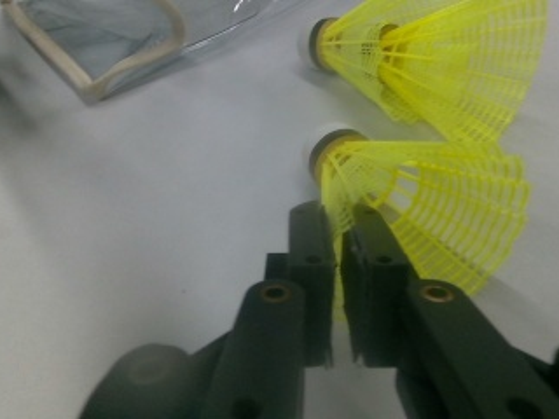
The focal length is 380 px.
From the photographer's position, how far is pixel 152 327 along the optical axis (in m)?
0.14

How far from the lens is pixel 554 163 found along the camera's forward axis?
0.498 ft

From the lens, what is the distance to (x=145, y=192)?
177 millimetres

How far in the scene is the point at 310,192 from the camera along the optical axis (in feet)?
0.53

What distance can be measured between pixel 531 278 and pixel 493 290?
0.047ft

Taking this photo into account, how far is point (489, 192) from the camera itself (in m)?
0.12

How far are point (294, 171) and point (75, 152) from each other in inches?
4.67

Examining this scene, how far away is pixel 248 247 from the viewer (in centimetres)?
14.9

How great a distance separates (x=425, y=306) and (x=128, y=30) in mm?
285

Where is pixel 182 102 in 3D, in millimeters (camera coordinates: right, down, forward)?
(-54, -60, 216)

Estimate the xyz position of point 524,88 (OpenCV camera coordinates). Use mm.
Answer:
(108, -53, 161)

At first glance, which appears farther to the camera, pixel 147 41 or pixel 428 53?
pixel 147 41

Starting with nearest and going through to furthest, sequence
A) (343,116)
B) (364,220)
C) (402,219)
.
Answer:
(364,220) < (402,219) < (343,116)

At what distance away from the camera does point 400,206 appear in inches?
5.41

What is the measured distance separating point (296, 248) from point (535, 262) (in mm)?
98

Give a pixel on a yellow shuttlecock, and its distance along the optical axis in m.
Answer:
(437, 205), 0.131 m

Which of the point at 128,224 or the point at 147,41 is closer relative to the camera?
the point at 128,224

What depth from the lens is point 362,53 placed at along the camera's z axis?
17.0 centimetres
